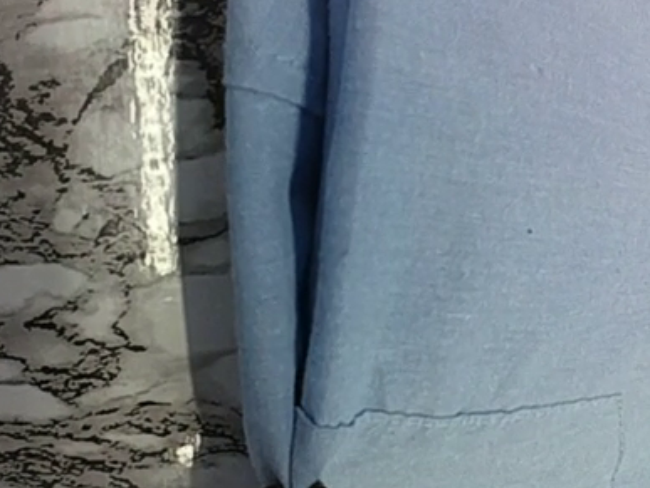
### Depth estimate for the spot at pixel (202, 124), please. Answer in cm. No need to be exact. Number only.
10

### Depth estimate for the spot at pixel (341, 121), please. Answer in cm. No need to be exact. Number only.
9

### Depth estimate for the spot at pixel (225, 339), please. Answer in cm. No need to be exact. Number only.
11

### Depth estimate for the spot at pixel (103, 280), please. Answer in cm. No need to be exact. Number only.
10

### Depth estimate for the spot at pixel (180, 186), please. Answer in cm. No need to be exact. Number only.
10

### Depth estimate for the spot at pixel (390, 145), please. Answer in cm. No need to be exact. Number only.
10

